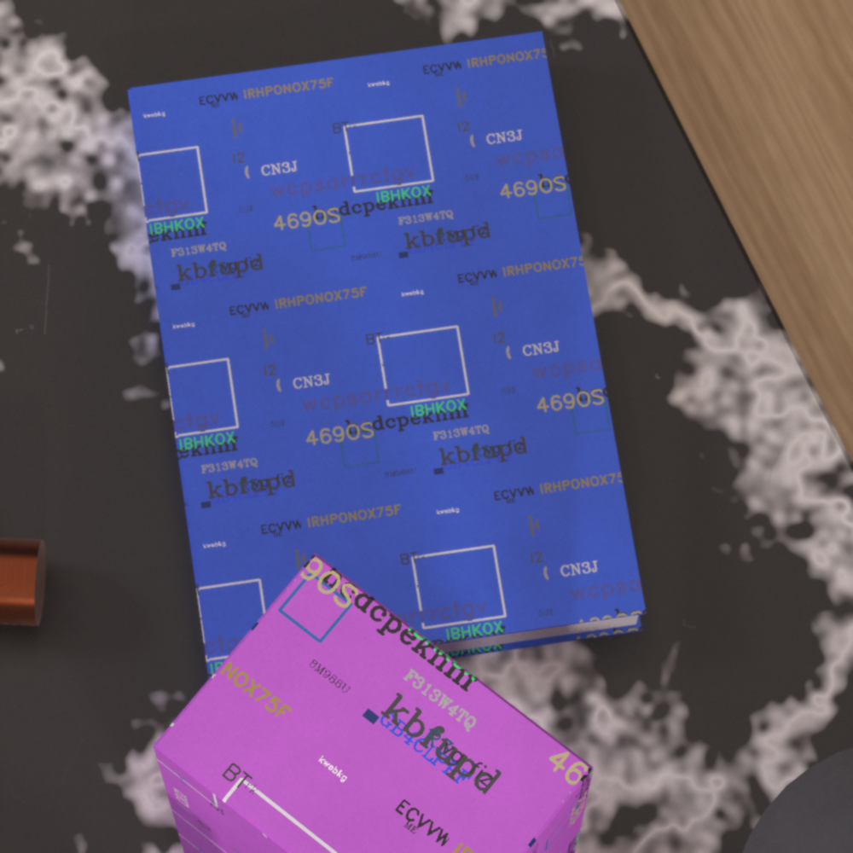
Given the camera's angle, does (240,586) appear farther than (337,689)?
Yes

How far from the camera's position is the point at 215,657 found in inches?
42.67

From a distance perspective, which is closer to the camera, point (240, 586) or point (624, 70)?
point (240, 586)

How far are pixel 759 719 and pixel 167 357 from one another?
21.5 cm

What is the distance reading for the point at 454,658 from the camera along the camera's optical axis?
1.10 meters

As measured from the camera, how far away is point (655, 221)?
115.2 centimetres

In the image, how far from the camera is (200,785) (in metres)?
0.91

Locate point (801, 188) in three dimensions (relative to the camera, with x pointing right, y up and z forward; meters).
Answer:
(0.195, 0.124, 1.858)

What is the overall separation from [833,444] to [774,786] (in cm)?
11.2

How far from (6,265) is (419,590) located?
176 millimetres

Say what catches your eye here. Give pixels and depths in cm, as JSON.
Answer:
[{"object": "book", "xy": [386, 345], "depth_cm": 111.6}]

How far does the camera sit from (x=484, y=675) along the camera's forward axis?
1.10 metres

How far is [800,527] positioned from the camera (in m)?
1.12

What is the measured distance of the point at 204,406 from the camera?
1.11m

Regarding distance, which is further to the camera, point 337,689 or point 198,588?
point 198,588

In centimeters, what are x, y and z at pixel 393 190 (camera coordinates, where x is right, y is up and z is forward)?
(-1.0, 7.5, 113.3)

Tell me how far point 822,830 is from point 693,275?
0.35m

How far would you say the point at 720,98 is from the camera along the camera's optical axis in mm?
1874
